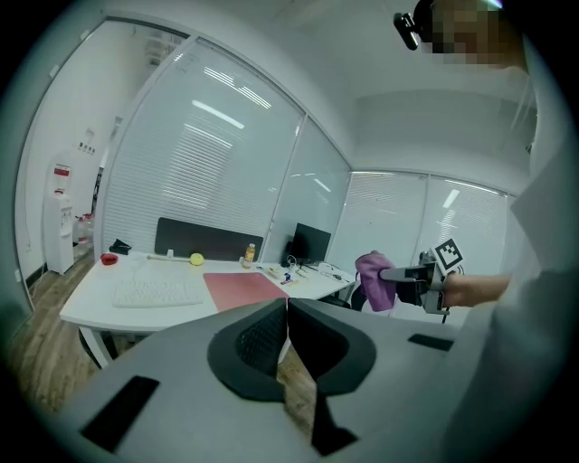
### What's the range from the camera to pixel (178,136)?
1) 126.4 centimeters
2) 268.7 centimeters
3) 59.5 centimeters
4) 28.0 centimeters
3

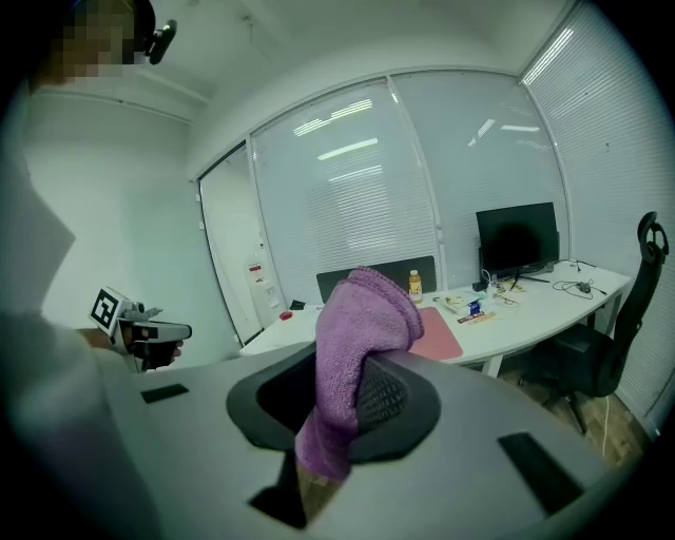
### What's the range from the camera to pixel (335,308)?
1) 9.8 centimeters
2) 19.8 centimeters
1

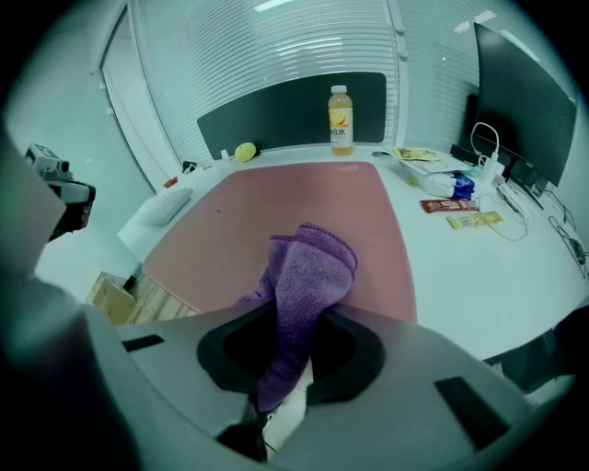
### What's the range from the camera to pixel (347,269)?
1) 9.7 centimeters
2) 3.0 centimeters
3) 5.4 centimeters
1

